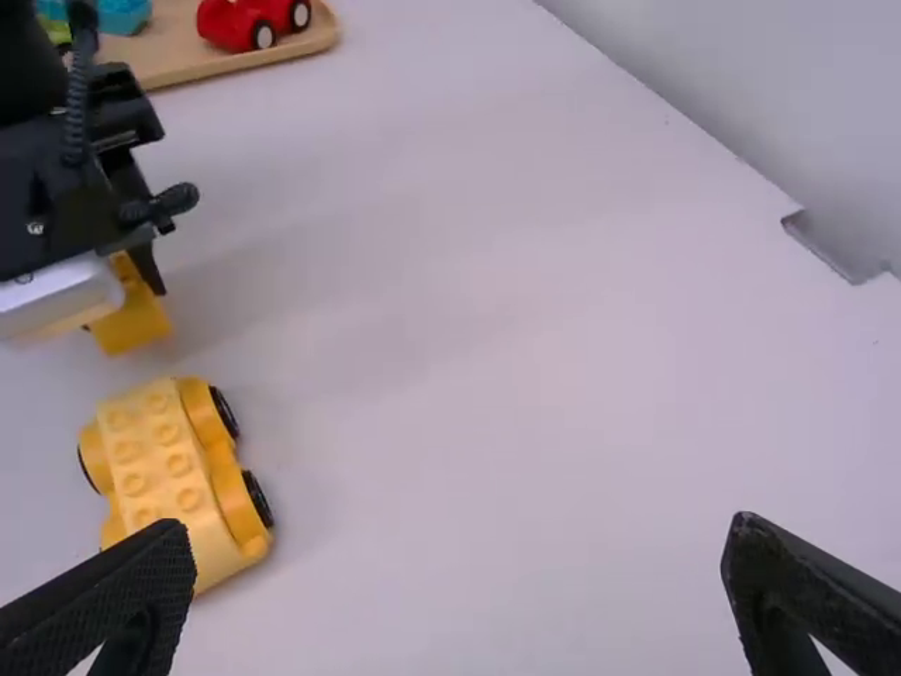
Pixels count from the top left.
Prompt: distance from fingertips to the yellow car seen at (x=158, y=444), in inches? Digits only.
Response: 6.8

